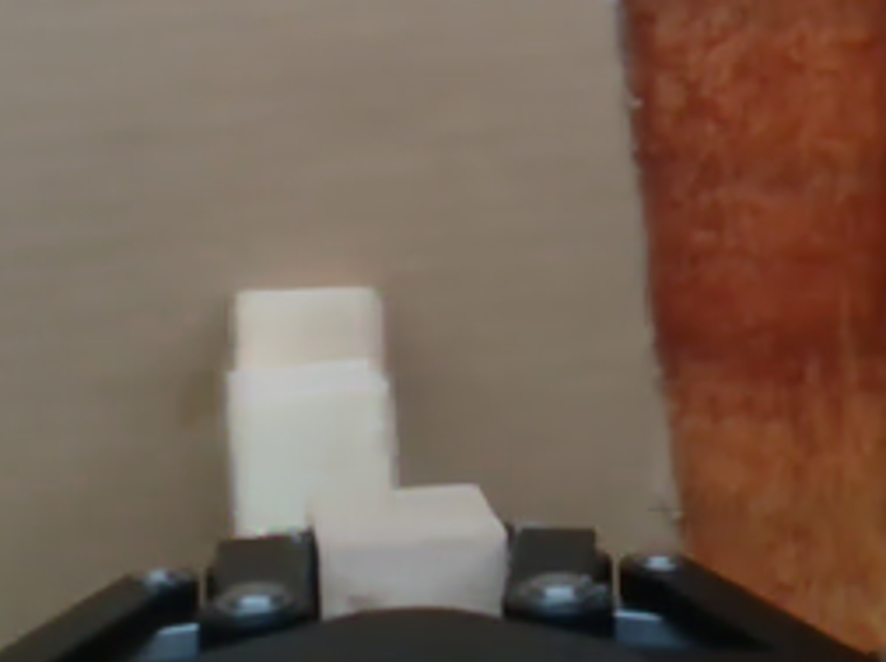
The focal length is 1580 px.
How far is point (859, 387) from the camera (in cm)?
37.9
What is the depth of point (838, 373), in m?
0.378
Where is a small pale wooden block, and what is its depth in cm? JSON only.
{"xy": [309, 390], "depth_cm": 28.2}
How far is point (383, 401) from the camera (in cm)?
28.1
